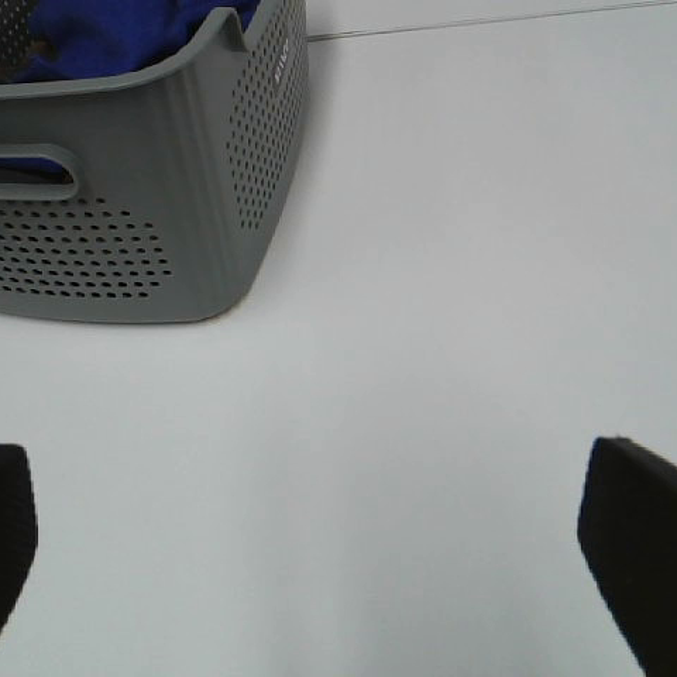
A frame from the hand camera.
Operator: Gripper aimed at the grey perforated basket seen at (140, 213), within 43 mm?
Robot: No
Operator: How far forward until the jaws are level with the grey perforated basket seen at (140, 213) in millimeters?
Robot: Around 275 mm
